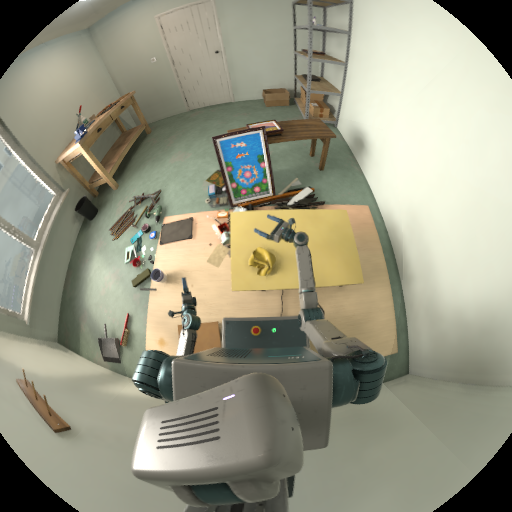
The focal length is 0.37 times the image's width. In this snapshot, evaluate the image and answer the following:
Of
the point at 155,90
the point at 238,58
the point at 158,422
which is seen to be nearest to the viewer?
the point at 158,422

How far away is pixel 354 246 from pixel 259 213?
63.0 centimetres

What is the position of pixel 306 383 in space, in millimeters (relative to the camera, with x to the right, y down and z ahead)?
(83, 209, 251)

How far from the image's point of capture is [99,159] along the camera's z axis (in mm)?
1904

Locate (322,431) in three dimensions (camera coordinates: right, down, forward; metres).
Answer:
(0.116, 0.306, 0.209)

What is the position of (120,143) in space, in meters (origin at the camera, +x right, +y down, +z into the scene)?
(-2.115, -1.756, 2.011)

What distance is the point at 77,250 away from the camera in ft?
5.190

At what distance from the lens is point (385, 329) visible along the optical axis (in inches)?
39.84

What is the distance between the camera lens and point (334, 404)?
0.259 metres

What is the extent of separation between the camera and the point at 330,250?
1.034 meters

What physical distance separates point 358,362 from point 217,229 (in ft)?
4.312

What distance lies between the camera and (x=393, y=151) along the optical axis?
100.6cm

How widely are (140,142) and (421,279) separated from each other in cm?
393.5

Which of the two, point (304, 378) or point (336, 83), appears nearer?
point (304, 378)

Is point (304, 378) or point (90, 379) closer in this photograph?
point (304, 378)

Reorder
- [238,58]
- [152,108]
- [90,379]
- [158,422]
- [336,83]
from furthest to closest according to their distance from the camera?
[152,108], [238,58], [336,83], [90,379], [158,422]

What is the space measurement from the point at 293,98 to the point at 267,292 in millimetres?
3263

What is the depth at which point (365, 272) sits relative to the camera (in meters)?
1.186

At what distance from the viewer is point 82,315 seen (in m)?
1.253

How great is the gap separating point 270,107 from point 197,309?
2.944 metres

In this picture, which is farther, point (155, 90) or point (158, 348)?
point (155, 90)

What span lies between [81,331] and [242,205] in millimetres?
2031

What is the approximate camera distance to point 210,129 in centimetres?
211.8
